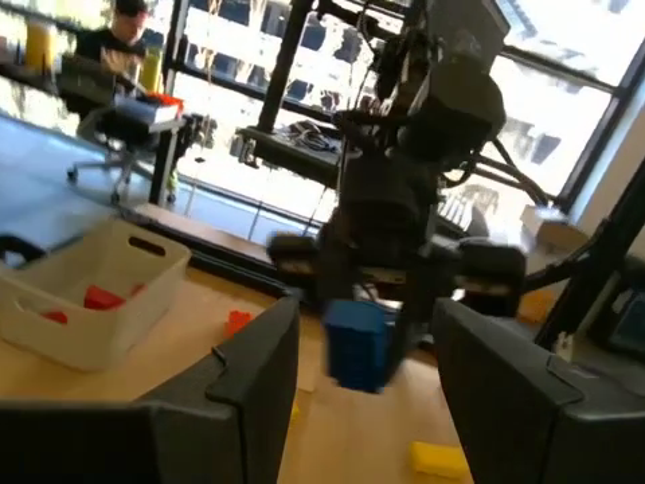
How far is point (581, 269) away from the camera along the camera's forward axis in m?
0.637

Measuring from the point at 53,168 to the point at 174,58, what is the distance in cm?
121.1

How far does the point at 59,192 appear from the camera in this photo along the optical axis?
2878 mm

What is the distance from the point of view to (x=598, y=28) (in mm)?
2983

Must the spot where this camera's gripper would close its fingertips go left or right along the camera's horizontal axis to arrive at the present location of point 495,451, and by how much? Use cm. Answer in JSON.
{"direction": "right", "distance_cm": 1.9}

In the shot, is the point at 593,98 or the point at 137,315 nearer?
the point at 137,315

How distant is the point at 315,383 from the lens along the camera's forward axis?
554 millimetres

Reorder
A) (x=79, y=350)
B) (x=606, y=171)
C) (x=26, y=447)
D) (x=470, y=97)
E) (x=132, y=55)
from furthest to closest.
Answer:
(x=606, y=171)
(x=132, y=55)
(x=79, y=350)
(x=470, y=97)
(x=26, y=447)

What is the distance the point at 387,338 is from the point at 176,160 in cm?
252.4

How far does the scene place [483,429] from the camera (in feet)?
0.255

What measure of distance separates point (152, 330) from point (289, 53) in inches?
33.74

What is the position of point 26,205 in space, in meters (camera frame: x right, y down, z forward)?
(-1.781, -0.222, 2.594)

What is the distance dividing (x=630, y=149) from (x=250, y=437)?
11.685ft

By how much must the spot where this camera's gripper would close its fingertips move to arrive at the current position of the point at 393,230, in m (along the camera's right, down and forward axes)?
(0.041, -0.028, 0.208)

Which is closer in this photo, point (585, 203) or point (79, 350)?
point (79, 350)

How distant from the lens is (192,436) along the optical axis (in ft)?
0.146

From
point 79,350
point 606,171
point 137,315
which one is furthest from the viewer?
point 606,171

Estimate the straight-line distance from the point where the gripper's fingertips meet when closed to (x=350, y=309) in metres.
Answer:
0.155

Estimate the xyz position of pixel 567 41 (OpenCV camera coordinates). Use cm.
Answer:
(173.3, -142.0, 304.7)

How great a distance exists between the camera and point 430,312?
0.967ft

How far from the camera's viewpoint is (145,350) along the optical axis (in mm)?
509

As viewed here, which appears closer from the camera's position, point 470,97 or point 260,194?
point 470,97

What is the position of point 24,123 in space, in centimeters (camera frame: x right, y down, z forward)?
(-242.2, -96.7, 351.4)

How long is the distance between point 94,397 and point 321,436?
0.238 metres

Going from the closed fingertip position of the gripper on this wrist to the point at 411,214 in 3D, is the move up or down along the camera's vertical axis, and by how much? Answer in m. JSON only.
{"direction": "up", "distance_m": 0.039}

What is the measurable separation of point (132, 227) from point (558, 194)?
352.1 cm

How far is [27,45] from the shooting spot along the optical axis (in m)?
2.082
